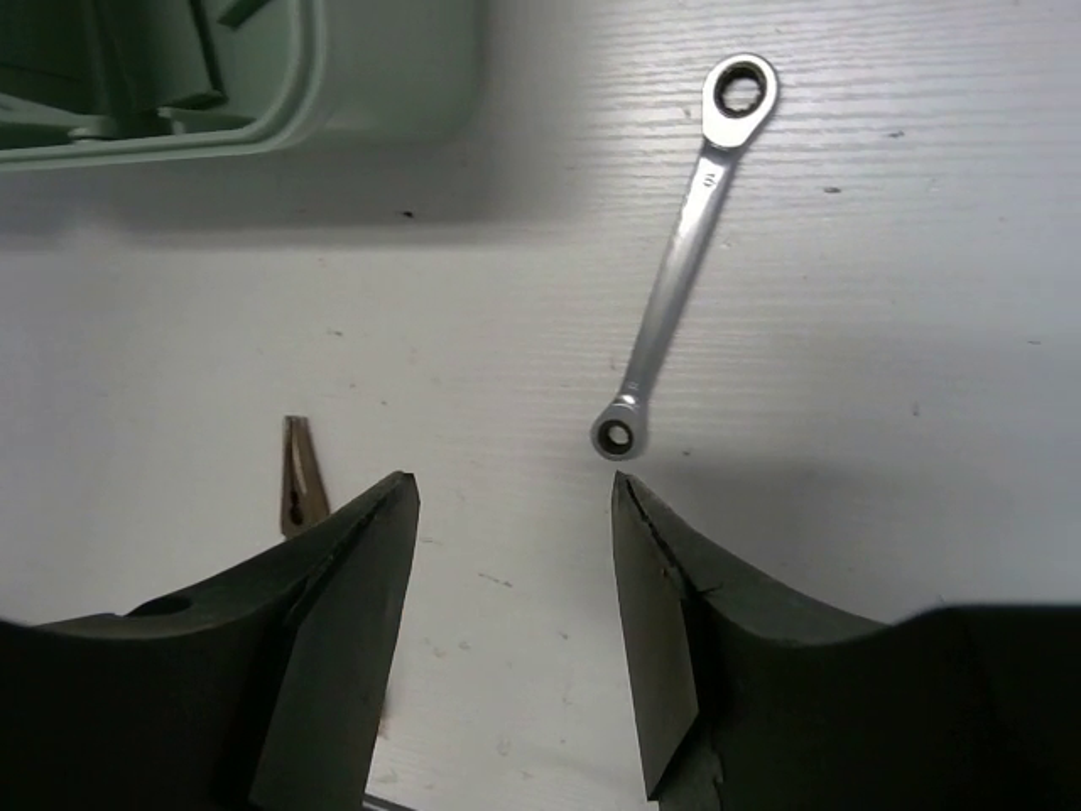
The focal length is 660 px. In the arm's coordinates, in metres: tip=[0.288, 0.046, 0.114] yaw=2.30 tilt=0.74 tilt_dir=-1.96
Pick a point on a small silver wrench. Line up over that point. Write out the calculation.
Small silver wrench: at (620, 426)
Going straight down, the gripper lands at: (625, 403)
Error right in the image: about -0.002 m
Error up in the image: about -0.009 m
Image right, in the arm's axes = (cos(yaw), sin(yaw)) = (cos(2.30), sin(2.30)) = (-0.666, 0.746)
Image up, in the arm's axes = (-sin(yaw), cos(yaw)) = (-0.746, -0.666)
Move = error right * image right + error up * image up = -0.002 * (-0.666, 0.746) + (-0.009) * (-0.746, -0.666) = (0.008, 0.005) m
New position = tip + move = (0.288, 0.046) + (0.008, 0.005) = (0.296, 0.051) m
Distance to move = sqrt(0.008^2 + 0.005^2) = 0.009 m
Lined up to begin with (within 0.02 m)? 0.009 < 0.02, so yes
